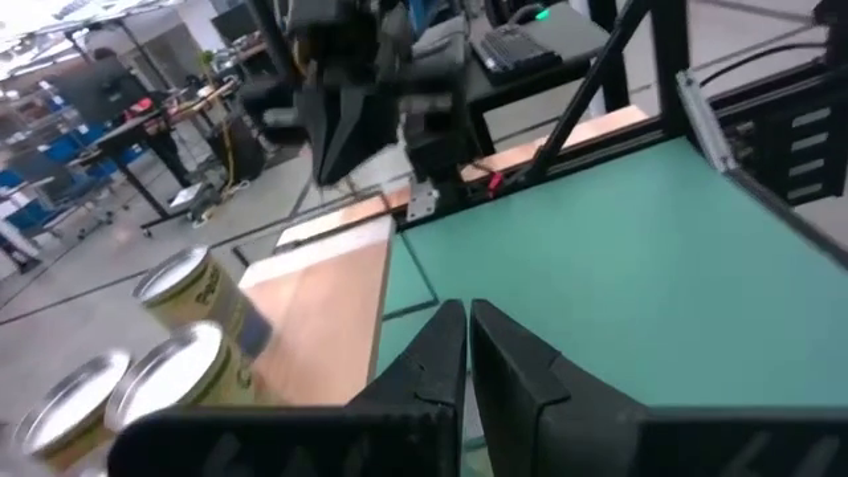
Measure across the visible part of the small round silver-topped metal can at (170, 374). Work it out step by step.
True size ≈ 7.0 cm
Endpoints: (118, 385), (246, 359)
Size in pixels = √((246 − 118)² + (385 − 359)²) = 131 px
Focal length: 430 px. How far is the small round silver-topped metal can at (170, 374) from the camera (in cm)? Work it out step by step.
Depth = focal length × true size ÷ size in pixels = 430 × 7.0 ÷ 131 = 23.0 cm
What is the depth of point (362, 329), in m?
0.353
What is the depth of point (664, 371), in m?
0.381
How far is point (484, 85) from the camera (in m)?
1.030
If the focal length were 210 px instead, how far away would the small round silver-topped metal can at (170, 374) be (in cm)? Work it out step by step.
Depth = focal length × true size ÷ size in pixels = 210 × 7.0 ÷ 131 = 11.2 cm
